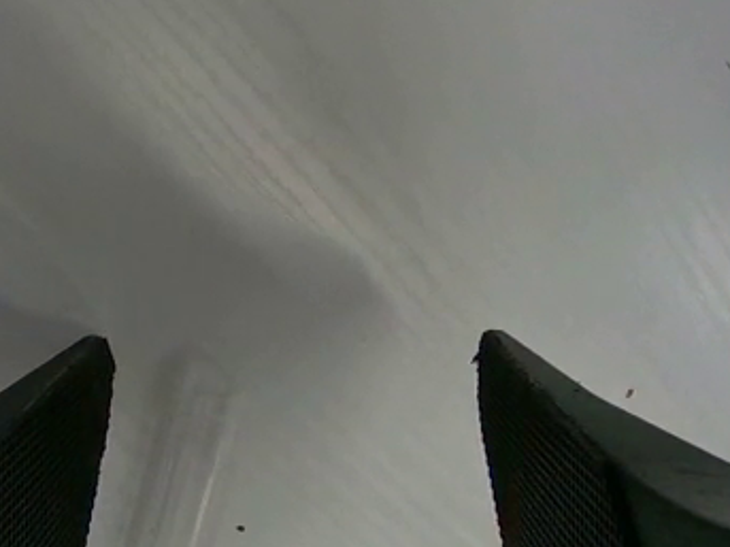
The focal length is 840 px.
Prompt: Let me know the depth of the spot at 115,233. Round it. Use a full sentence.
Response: Along the camera's viewing axis, the spot at 115,233 is 14 cm out.

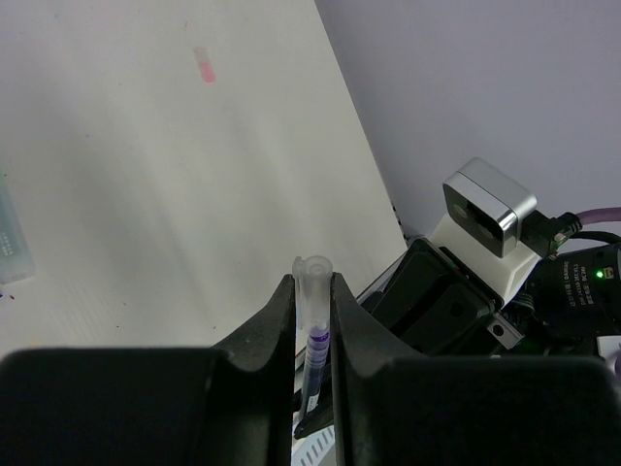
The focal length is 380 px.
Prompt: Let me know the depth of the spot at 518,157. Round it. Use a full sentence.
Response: Along the camera's viewing axis, the spot at 518,157 is 61 cm out.

